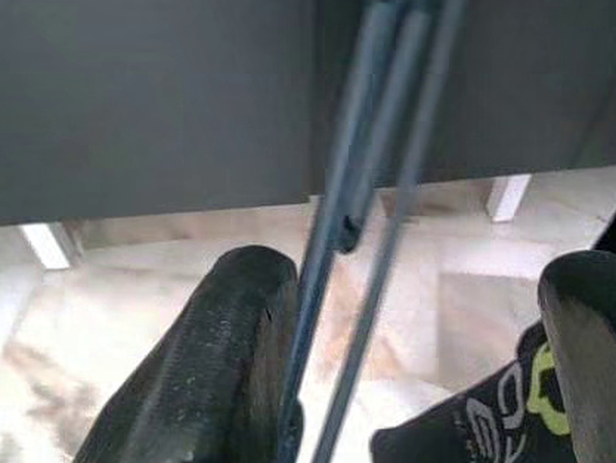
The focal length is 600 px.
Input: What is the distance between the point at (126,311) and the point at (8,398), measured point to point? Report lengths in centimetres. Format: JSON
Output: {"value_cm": 18.1}
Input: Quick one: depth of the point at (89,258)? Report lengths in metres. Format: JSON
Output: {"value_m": 0.958}
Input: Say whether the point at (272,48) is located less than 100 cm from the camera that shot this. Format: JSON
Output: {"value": true}
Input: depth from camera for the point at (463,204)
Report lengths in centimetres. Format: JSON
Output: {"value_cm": 100.0}
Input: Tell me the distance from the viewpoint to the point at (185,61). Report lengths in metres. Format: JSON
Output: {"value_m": 0.560}
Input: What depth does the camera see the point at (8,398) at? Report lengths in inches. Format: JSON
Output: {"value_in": 33.0}
